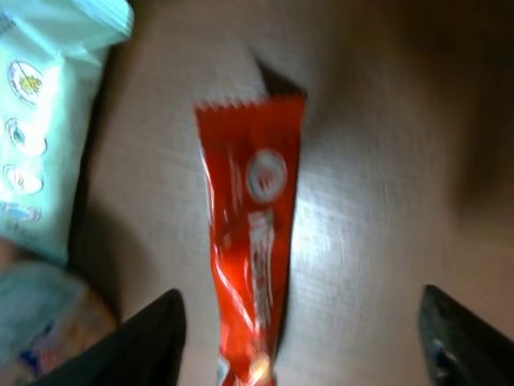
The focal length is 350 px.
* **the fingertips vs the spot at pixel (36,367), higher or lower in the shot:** Higher
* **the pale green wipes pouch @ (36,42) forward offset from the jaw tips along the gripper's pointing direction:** 25 millimeters
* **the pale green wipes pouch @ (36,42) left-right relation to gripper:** Left
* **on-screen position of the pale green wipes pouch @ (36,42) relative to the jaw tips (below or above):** Above
